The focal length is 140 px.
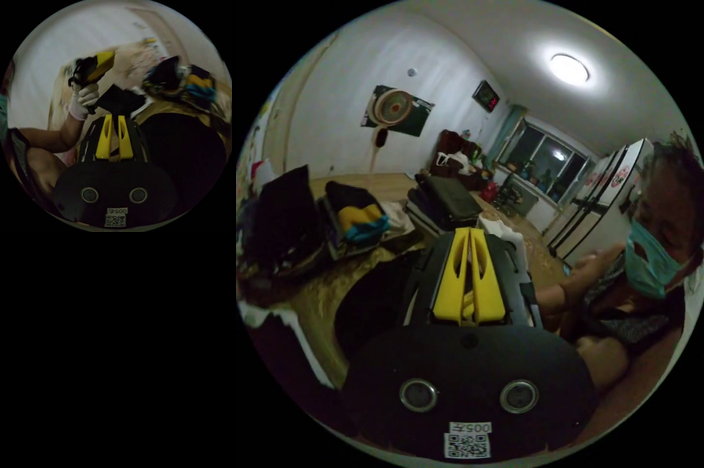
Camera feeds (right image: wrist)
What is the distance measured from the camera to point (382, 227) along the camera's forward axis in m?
0.52

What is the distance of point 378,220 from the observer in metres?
0.50

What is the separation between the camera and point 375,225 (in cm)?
48.3
